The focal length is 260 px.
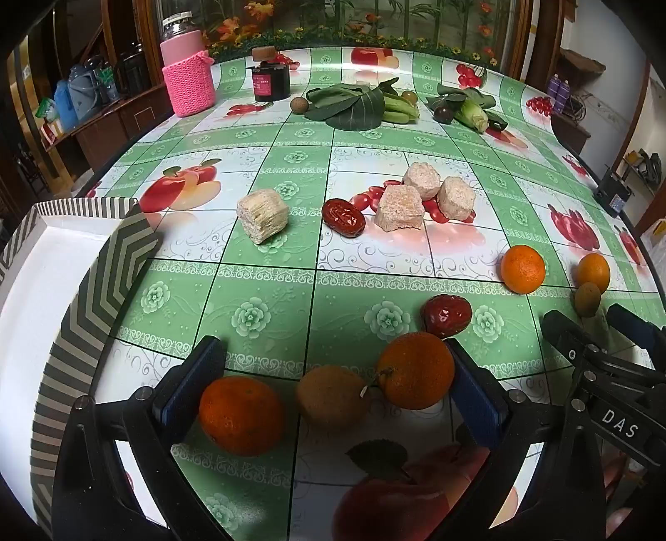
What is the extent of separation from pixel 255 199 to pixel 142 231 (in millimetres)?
77

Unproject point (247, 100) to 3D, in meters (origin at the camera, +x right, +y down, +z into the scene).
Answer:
(-0.135, -0.280, 0.333)

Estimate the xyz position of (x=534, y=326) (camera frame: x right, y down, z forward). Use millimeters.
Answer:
(125, 33, 118)

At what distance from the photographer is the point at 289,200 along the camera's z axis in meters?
0.175

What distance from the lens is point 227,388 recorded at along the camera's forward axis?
78 mm

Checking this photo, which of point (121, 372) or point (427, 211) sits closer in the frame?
point (121, 372)

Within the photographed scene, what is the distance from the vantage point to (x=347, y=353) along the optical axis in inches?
4.48

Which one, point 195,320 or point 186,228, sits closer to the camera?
point 195,320

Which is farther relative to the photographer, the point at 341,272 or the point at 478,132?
the point at 478,132

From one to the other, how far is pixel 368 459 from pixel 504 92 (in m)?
0.627

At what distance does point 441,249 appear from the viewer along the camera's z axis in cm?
15.0

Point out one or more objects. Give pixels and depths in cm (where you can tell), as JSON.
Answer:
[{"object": "pink knitted jar", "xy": [188, 70]}, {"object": "striped white box", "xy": [49, 266]}, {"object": "brown round fruit", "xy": [330, 398], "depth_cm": 8.2}, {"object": "red date", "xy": [445, 314], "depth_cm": 10.8}, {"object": "stemmed orange", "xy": [417, 369], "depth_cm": 8.3}, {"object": "dark jar", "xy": [269, 79], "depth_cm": 28.7}]

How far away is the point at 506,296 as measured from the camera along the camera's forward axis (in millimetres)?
130

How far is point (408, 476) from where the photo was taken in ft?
0.256

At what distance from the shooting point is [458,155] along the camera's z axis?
225 mm

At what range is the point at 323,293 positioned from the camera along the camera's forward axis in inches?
5.22

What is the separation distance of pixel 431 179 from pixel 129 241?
20.1cm
